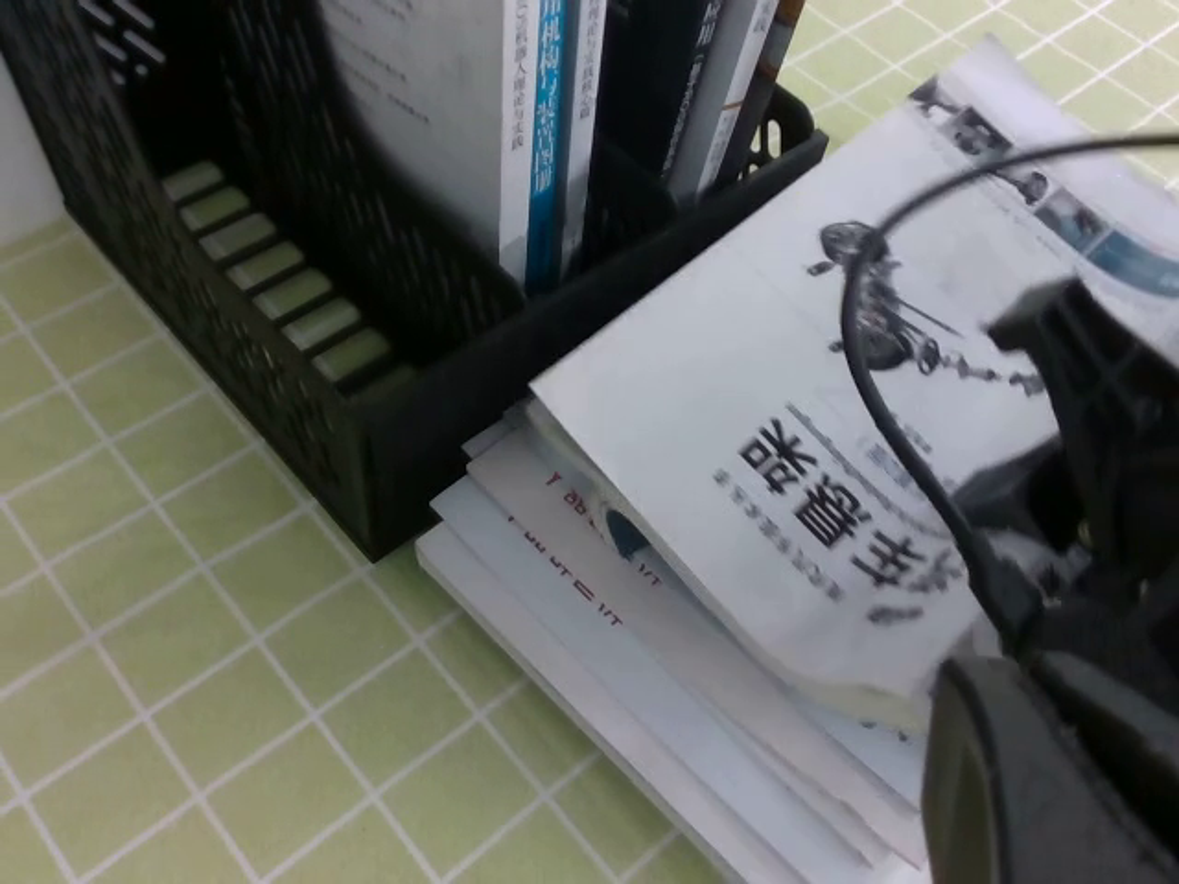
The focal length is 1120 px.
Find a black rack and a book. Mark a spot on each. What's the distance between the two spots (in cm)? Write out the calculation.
Black rack: pixel (140, 91), depth: about 55.0 cm
Book: pixel (743, 26), depth: about 44.3 cm
Difference in the image plane: about 27.9 cm
Depth difference = 55.0 - 44.3 = 10.7 cm
Distance = sqrt(difference in the image plane^2 + depth difference^2) = sqrt(27.9^2 + 10.7^2) = 29.9 cm
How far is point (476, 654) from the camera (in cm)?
44.8
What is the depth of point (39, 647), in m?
0.438
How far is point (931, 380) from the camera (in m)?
0.401
